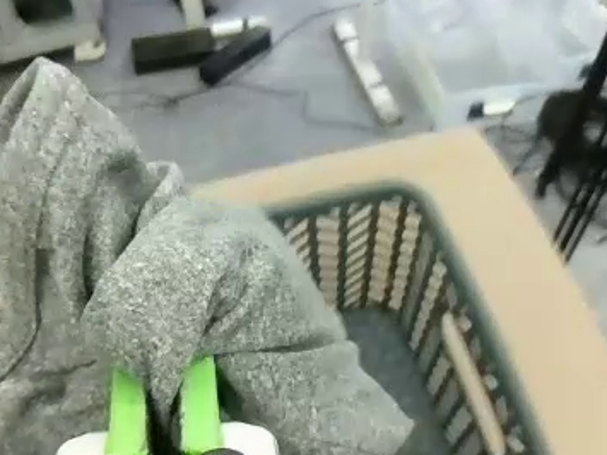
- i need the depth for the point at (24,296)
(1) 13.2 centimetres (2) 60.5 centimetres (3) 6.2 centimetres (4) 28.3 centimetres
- (1) 13.2 centimetres
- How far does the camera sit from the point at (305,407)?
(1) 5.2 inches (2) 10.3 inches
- (1) 5.2 inches
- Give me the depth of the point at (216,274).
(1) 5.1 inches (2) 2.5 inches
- (1) 5.1 inches
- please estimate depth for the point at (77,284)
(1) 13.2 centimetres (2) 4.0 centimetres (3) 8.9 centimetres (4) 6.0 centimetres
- (1) 13.2 centimetres
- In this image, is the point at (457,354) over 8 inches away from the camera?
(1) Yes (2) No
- (1) Yes
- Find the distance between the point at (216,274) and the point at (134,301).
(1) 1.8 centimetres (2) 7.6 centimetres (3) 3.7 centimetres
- (1) 1.8 centimetres
